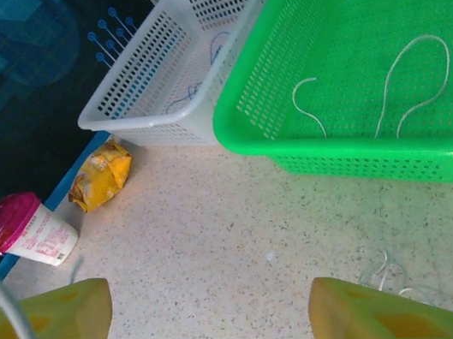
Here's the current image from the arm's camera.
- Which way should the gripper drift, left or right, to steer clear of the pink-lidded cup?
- Right
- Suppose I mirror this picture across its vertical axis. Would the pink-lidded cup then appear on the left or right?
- Right
